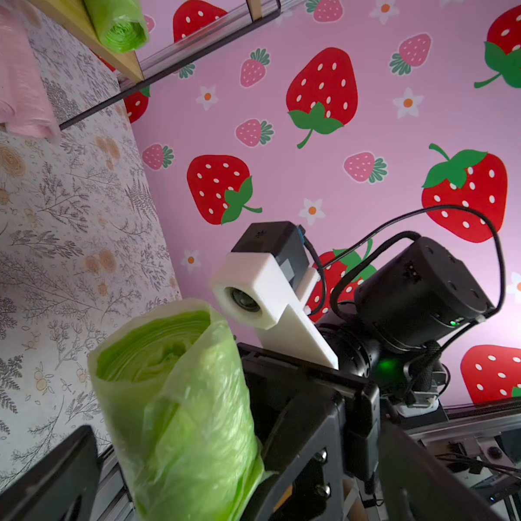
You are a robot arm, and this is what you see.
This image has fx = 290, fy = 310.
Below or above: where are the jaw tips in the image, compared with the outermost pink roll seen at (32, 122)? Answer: The jaw tips appear below the outermost pink roll seen at (32, 122) in the image.
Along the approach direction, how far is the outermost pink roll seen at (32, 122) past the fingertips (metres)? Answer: 0.329 m.
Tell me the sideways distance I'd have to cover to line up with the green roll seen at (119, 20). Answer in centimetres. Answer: Looks like 12.3 cm left.
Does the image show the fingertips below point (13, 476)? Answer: No.
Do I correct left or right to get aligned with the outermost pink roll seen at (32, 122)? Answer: From what I can see, left.
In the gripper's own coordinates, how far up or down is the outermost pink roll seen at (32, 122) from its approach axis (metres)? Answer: It's 0.079 m up.
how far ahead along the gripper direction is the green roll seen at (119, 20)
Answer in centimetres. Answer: Around 30.0 cm to go.
